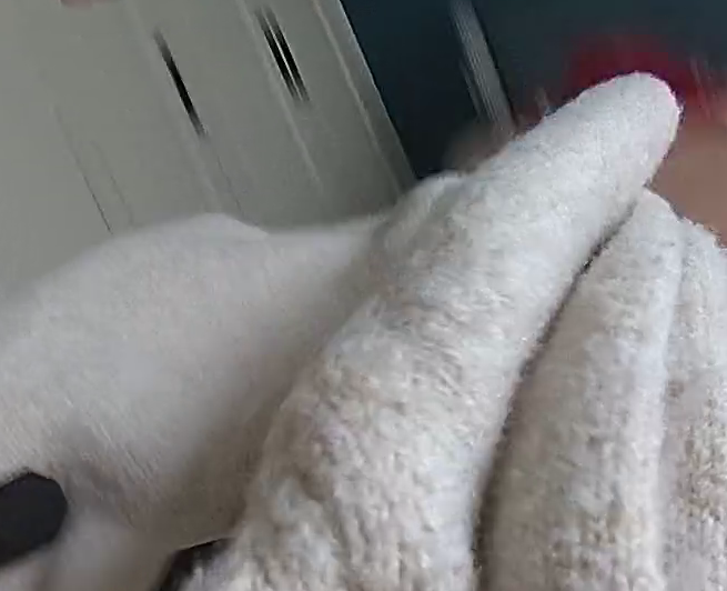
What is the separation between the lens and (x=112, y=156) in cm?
147.3

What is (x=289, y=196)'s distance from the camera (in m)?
1.899

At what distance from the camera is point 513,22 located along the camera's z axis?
6.210ft

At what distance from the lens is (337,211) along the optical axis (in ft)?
6.733

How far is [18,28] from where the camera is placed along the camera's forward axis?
1310 millimetres

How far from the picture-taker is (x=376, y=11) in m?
2.139

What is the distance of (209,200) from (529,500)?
65.76 inches

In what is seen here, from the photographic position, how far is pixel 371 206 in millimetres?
2171

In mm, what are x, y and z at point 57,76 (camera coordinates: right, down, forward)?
(-695, -493, 1381)

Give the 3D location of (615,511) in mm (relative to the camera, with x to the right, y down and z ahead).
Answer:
(26, 23, 66)

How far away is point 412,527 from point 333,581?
0.010 m

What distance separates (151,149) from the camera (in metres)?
1.559

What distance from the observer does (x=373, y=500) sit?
69 millimetres

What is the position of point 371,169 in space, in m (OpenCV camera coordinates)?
(0.022, -0.410, 2.214)

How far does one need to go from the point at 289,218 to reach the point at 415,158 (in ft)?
1.948
